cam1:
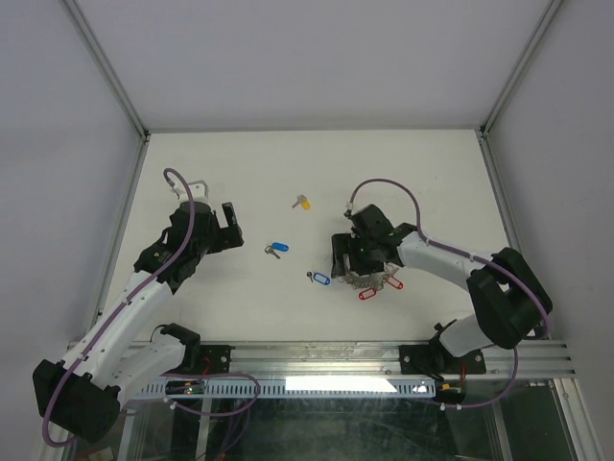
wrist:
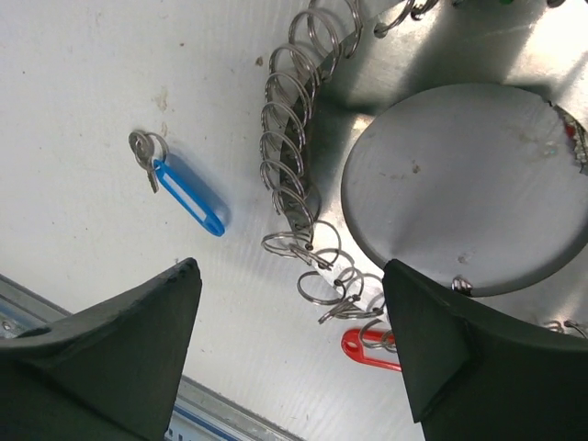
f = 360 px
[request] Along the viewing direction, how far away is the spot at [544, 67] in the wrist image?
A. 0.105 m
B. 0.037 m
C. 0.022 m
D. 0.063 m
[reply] A. 0.105 m
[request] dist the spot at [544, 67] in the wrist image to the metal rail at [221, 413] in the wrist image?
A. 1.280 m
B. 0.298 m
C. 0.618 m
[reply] B. 0.298 m
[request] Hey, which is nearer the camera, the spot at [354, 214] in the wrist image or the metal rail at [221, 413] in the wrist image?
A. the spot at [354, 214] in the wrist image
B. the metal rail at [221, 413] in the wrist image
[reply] A. the spot at [354, 214] in the wrist image
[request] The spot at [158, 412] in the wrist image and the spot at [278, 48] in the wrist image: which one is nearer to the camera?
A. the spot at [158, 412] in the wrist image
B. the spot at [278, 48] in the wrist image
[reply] A. the spot at [158, 412] in the wrist image
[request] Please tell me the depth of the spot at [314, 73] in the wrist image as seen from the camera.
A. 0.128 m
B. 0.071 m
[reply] A. 0.128 m
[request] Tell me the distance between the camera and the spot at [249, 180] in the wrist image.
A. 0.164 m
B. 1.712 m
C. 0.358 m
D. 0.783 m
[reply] A. 0.164 m
